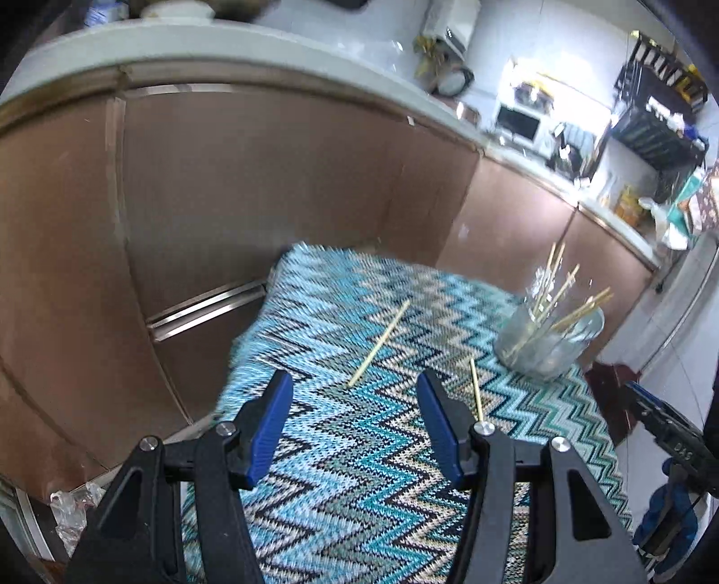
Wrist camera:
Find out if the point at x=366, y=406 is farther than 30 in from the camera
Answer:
No
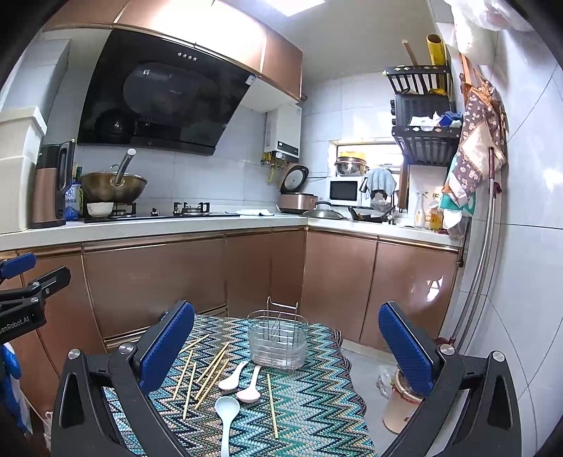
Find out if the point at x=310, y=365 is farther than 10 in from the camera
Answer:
Yes
